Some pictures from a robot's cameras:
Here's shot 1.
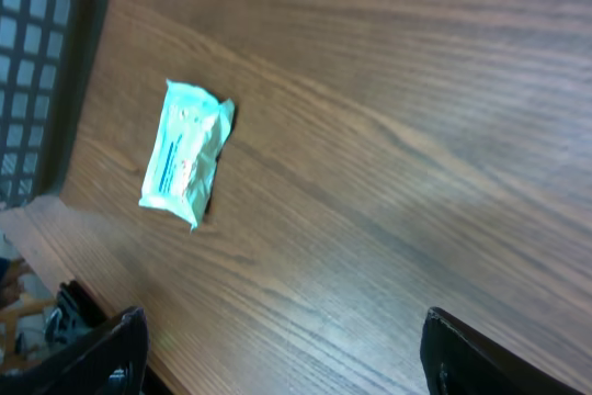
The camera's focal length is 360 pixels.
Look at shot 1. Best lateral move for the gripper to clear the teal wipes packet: right.
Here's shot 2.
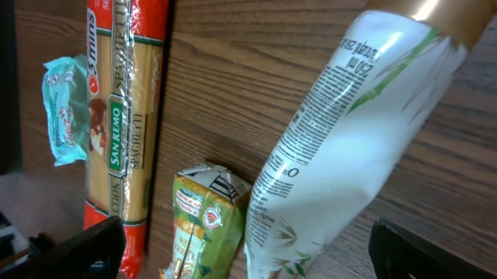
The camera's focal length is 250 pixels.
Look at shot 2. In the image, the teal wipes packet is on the left.
